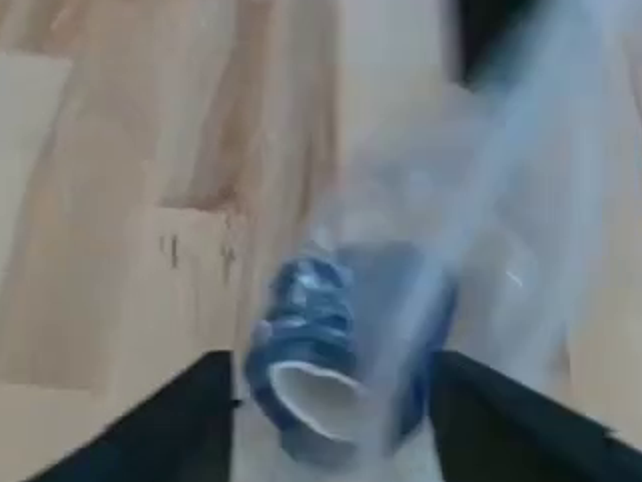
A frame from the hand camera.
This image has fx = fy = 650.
Q1. What depth does the camera see the spot at pixel (x=57, y=207) at?
A1. About 266 mm

Q2. Can you tell how much farther the camera is from the spot at pixel (x=33, y=37) than from the spot at pixel (x=499, y=457)?
A2. About 233 mm

Q3. is the spot at pixel (x=29, y=341) closer than 100 mm to the camera
Reply YES or NO.
A3. NO

Q4. which is nearer, the spot at pixel (x=229, y=323) or the spot at pixel (x=583, y=79)
A4. The spot at pixel (x=229, y=323)

Q5. How long would a straight line from the spot at pixel (x=229, y=323) to the spot at pixel (x=33, y=37) be?
A5. About 181 mm

Q6. Let me know whether the spot at pixel (x=75, y=229) is farther from the camera than 100 mm. Reply YES or NO.
A6. YES

